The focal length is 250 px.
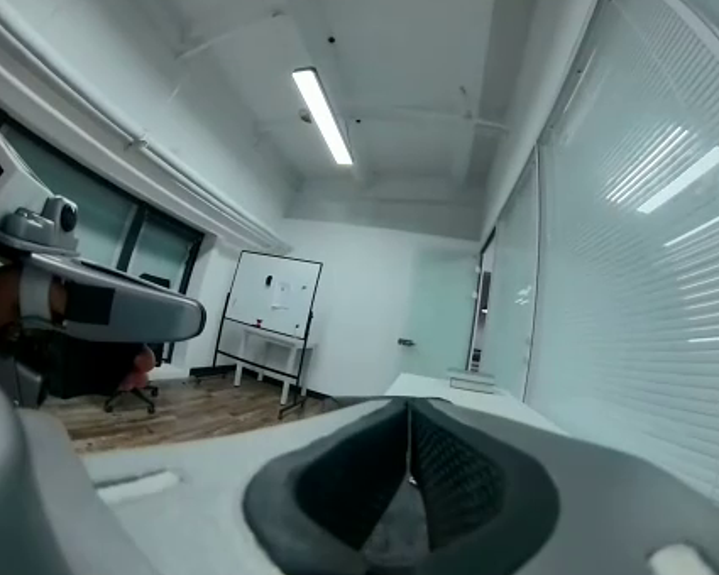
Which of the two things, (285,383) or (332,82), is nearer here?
(332,82)

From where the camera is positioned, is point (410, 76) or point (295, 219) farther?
point (295, 219)

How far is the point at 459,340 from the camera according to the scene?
3.032m

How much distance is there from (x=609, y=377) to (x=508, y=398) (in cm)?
65.9

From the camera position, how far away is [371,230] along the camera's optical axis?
3729 millimetres

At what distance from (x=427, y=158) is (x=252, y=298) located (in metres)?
3.022

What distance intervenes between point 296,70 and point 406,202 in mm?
2408

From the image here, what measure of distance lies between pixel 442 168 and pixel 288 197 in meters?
2.556

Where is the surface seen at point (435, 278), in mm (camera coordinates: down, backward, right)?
(-121, -3291, 1011)

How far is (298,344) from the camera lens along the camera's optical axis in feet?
9.875

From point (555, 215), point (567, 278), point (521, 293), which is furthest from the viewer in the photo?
point (521, 293)

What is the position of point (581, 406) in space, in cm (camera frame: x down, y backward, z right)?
(37.9, -55.6, 65.1)

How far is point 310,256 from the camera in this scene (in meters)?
3.903

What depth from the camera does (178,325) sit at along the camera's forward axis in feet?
0.490

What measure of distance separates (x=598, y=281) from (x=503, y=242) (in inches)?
59.88

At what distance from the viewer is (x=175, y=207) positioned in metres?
2.443

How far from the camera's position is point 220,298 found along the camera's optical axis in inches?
135.77

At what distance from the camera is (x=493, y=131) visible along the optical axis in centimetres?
219.0

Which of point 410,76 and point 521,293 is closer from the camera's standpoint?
point 521,293

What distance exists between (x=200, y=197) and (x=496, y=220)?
3117mm

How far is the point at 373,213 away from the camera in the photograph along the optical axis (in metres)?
3.790

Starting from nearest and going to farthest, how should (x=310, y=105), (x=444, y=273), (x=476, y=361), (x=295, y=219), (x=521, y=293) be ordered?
(x=521, y=293)
(x=310, y=105)
(x=476, y=361)
(x=444, y=273)
(x=295, y=219)

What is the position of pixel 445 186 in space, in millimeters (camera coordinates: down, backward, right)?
(-1550, -3561, 1285)
